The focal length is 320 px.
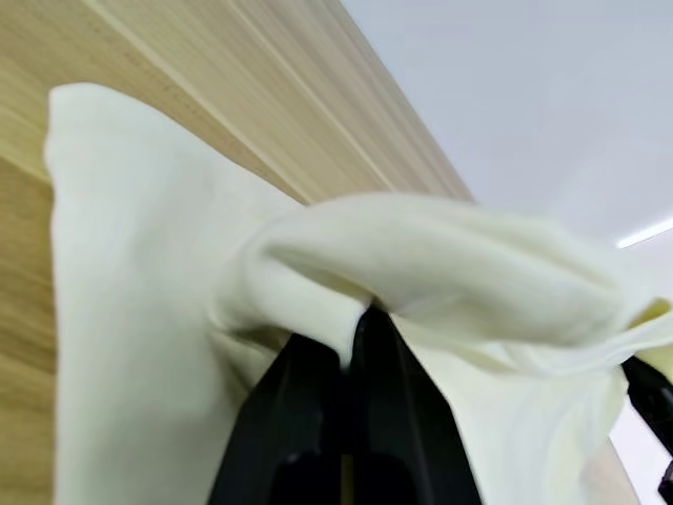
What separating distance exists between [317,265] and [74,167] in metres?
0.08

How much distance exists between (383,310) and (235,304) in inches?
1.36

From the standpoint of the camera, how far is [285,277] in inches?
2.57

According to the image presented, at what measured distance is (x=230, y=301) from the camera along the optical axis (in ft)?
0.25

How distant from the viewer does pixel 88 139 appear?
0.317 feet

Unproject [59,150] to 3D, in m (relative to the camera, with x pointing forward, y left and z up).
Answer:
(0.089, 0.079, 0.034)

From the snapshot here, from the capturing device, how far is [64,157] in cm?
8.9

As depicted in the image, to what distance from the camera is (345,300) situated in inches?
2.58

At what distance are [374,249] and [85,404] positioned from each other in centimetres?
7.7

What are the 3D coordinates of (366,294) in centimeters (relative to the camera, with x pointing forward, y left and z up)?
(6.9, -0.5, -0.5)

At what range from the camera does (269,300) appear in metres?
0.07

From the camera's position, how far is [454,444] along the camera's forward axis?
2.25 inches

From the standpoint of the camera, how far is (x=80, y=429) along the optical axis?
74mm

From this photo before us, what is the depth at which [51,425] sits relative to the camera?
0.07 metres

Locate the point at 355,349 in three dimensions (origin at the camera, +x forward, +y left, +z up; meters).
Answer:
(0.063, -0.003, -0.015)

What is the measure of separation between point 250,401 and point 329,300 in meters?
0.02
